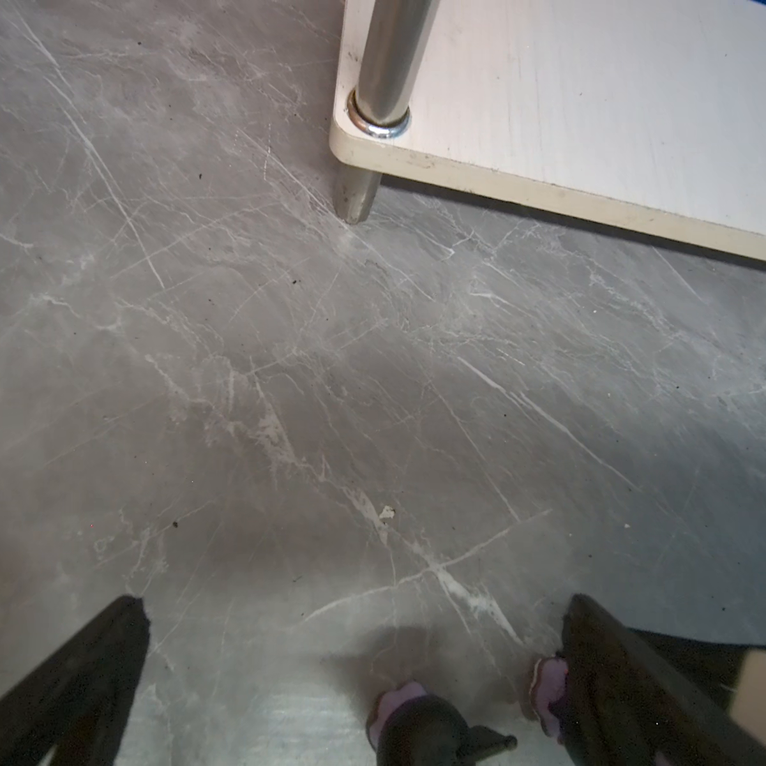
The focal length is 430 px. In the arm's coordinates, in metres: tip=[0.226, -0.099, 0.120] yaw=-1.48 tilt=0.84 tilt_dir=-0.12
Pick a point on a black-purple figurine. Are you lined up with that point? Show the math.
Black-purple figurine: pixel (420, 726)
Going straight down, the gripper lands at: (302, 580)
Error right in the image: about 0.039 m
Error up in the image: about -0.044 m
Image right, in the arm's axes = (cos(yaw), sin(yaw)) = (cos(-1.48), sin(-1.48)) = (0.091, -0.996)
Image up, in the arm's axes = (-sin(yaw), cos(yaw)) = (0.996, 0.091)
Move = error right * image right + error up * image up = 0.039 * (0.091, -0.996) + (-0.044) * (0.996, 0.091) = (-0.040, -0.043) m
Goal = tip + move = (0.226, -0.099) + (-0.040, -0.043) = (0.186, -0.142) m
Distance to move = sqrt((-0.040)^2 + (-0.043)^2) = 0.059 m
Lined up (within 0.02 m)? 0.059 >= 0.02, so no
